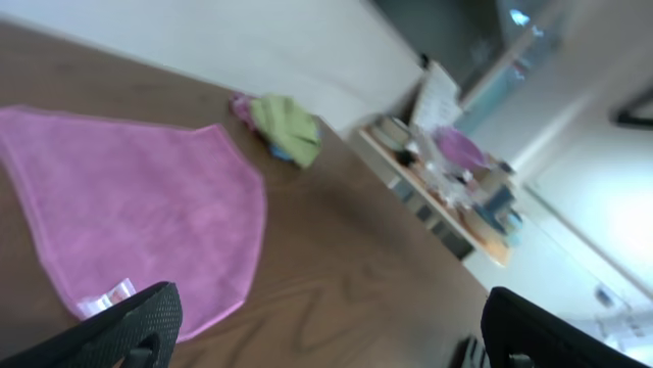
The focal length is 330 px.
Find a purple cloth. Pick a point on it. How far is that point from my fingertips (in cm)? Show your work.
Where the fingertips would meet: pixel (325, 301), depth ≈ 9.5 cm
Purple cloth: pixel (141, 193), depth ≈ 36.5 cm
Ahead = object depth - fingertip depth = 36.5 - 9.5 = 27.0 cm
Right of the fingertips ≈ -20.7 cm
Down from the fingertips ≈ -2.3 cm
Distance = √(ahead² + right² + down²) = √(27.0² + (-20.7)² + (-2.3)²) = 34.1 cm
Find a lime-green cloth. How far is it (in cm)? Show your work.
Location: (287, 126)
Opposite edges: (257, 99), (319, 153)
Size in the image = √((319 - 257)² + (153 - 99)²) = 82 px
Real size ≈ 17.7 cm
Distance = focal length · real size / size in the image = 330 · 17.7 / 82 = 71.2 cm
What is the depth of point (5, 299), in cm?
22.0
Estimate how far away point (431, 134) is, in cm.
170.9
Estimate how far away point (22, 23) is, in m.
0.463
